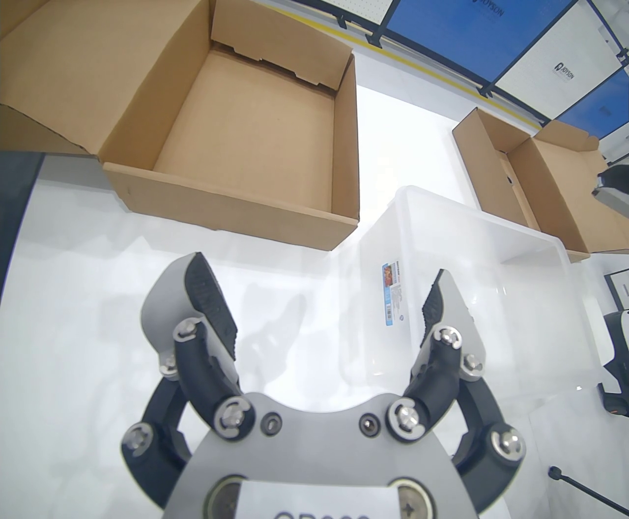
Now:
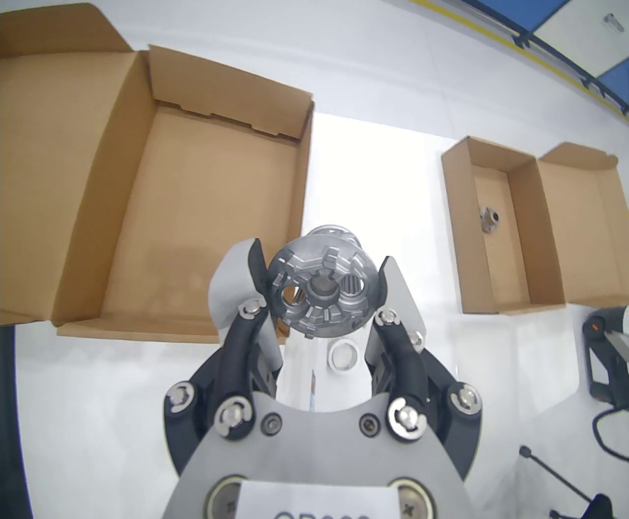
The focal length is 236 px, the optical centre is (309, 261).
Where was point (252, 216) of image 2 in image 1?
[299, 142]
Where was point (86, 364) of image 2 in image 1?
[110, 255]
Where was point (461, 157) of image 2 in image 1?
[473, 124]
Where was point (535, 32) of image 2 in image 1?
[497, 83]
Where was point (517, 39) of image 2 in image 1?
[481, 90]
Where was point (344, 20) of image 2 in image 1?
hidden
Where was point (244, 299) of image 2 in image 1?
moved
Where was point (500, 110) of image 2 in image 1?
hidden
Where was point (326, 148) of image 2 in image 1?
hidden
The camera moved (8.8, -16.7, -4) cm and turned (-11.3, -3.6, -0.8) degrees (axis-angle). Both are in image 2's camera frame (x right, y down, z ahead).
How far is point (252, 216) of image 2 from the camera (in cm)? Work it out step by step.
Same point in image 1: (299, 142)
Lens distortion: small
Corrected for the turn = (299, 142) rotated by (11.3, 3.6, 0.8) degrees = (316, 76)
Parallax in y = 76 - 216 = -140 px
Pixels from centre = 76 - 261 = -185 px
Depth = (focal length * move down - pixels from centre * move ahead) / parallax = (236 * (-16.7) - (-185) * (-4)) / (-140) = (-3941.2 - 740) / (-140) = -4681.2 / (-140) = 33.4 cm
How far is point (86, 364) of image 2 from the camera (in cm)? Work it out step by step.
Same point in image 1: (110, 255)
Lens distortion: too large to triangulate
Depth: about 25.0 cm
